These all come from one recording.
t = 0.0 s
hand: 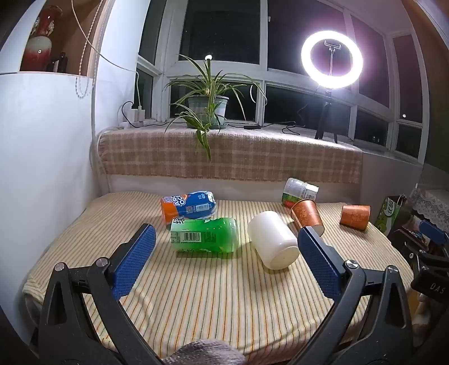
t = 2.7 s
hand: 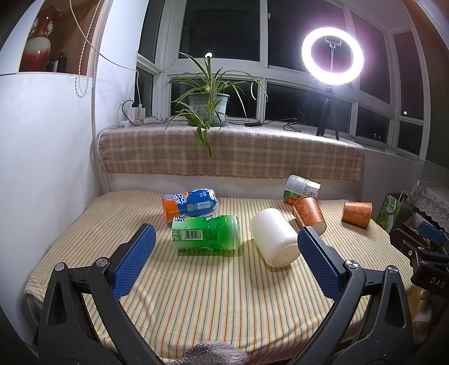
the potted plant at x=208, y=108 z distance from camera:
42.4 cm
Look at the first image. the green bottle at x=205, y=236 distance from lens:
28.4 cm
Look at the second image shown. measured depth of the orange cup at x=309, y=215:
34.4 cm
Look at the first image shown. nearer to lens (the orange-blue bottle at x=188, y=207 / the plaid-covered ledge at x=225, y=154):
the orange-blue bottle
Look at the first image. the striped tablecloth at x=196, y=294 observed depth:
21.5 cm
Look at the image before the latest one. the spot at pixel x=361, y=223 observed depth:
34.4 cm
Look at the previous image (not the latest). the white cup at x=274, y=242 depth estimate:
25.7 cm
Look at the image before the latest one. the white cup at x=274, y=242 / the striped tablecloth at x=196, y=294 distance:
14.8 cm
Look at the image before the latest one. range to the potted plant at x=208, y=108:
42.8 cm
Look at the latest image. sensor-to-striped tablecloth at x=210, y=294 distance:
21.5 cm
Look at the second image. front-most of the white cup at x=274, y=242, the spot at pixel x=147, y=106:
the white cup at x=274, y=242
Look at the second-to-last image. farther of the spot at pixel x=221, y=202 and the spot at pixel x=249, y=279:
the spot at pixel x=221, y=202
